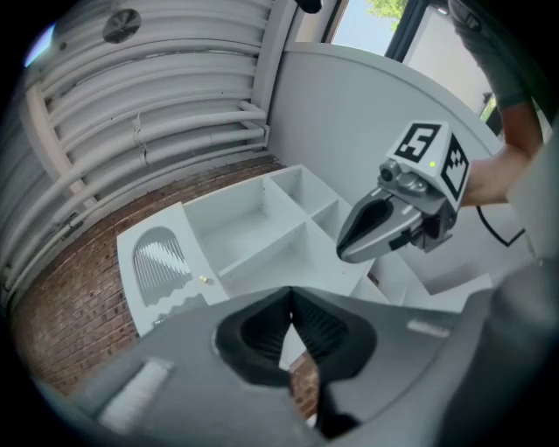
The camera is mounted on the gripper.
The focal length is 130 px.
Looking through the camera, the door @ (161, 263) is about 32 cm away.
The distance separating the point at (297, 141) and the door @ (161, 263) is roughly 125 cm.
Of the point at (336, 226) and the point at (290, 122), the one in front from the camera's view is the point at (336, 226).
The point at (331, 199) is at a depth of 73 cm.
